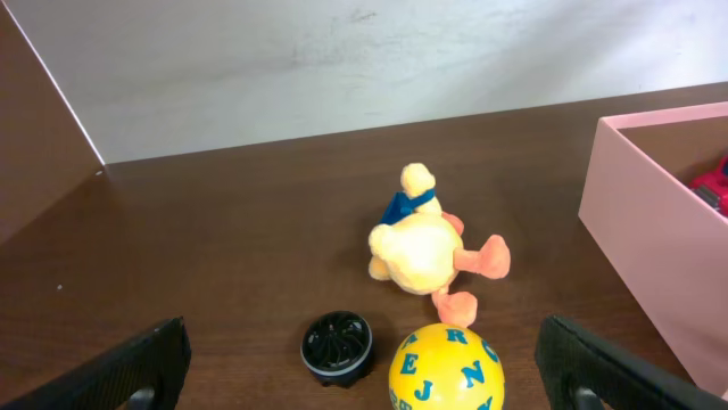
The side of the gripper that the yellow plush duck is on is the right.
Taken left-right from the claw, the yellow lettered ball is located 4.6 cm right.
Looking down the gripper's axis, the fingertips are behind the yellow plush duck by 16.8 cm.
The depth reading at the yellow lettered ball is 20.6 cm.
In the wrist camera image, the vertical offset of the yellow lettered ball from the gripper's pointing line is 10.1 cm down.
